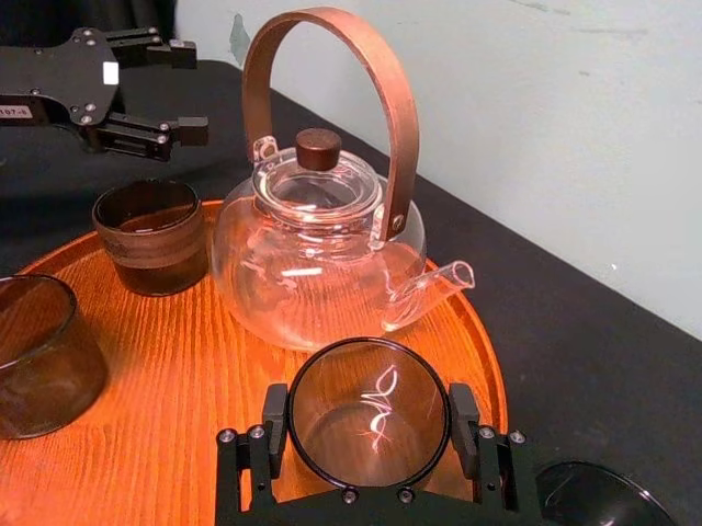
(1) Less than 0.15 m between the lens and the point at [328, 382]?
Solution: No
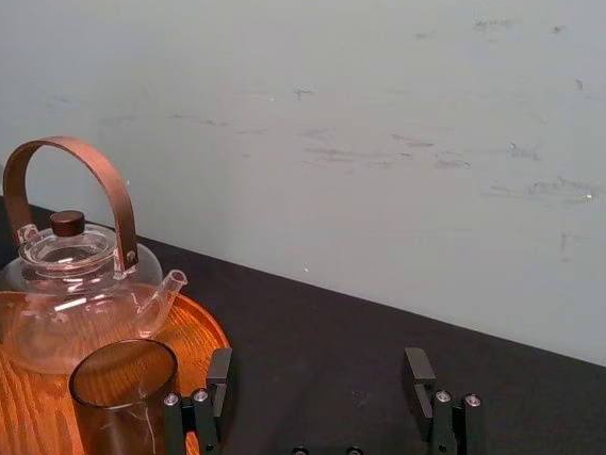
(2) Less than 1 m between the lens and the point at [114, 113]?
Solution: Yes
